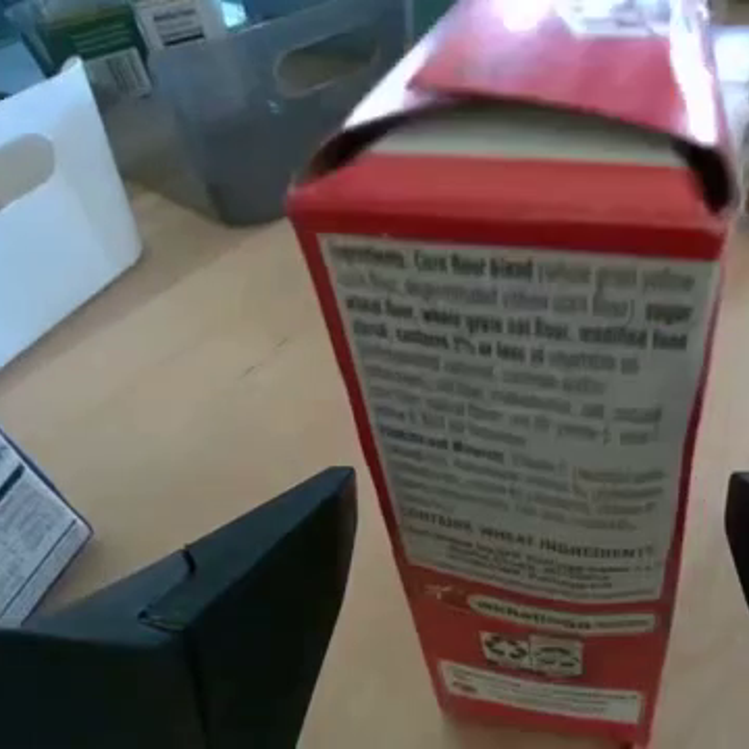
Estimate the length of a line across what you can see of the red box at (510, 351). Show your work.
True span ≈ 3.6 cm
Endpoints: (328, 326), (703, 379)
Apparent span = √((703 - 328)² + (379 - 326)²) = 379 px
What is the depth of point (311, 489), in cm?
9.5
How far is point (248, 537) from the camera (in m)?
0.08
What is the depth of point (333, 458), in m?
0.20
